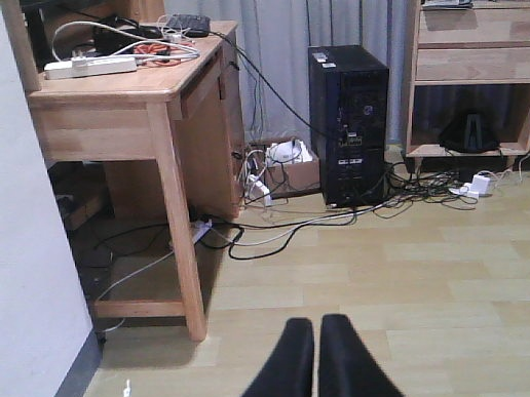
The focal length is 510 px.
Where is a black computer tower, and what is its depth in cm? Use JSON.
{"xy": [347, 77], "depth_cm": 192.6}
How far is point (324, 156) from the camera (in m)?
2.15
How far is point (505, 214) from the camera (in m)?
2.11
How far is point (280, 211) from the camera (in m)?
2.19
